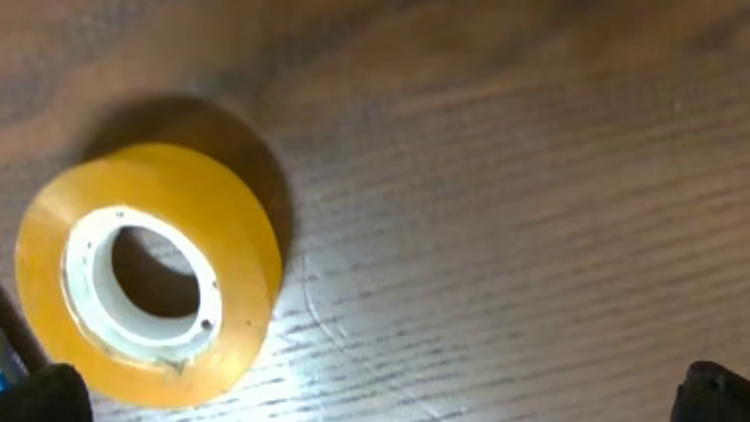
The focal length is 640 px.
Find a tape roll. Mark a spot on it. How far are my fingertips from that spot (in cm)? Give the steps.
Where the fingertips would meet: at (375, 417), depth ~ 9.5 cm
Tape roll: at (161, 362), depth ~ 13.8 cm
Forward = object depth - fingertip depth = 13.8 - 9.5 = 4.3 cm
Right of the fingertips ~ -4.7 cm
Down from the fingertips ~ 0.4 cm
Total distance = sqrt(forward**2 + right**2 + down**2) = sqrt(4.3**2 + (-4.7)**2 + 0.4**2) = 6.4 cm
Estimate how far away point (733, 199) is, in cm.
14.6
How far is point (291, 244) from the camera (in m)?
0.150
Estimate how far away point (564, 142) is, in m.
0.143
